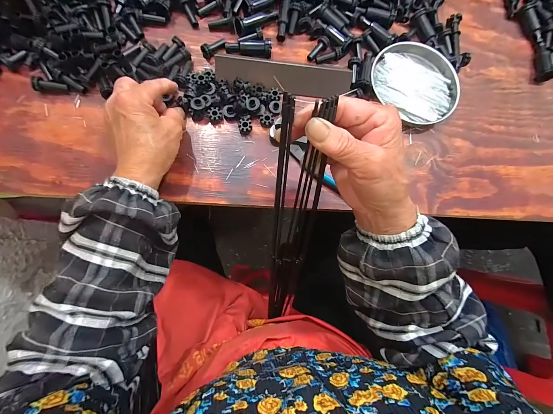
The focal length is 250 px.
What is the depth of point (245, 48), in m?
0.34
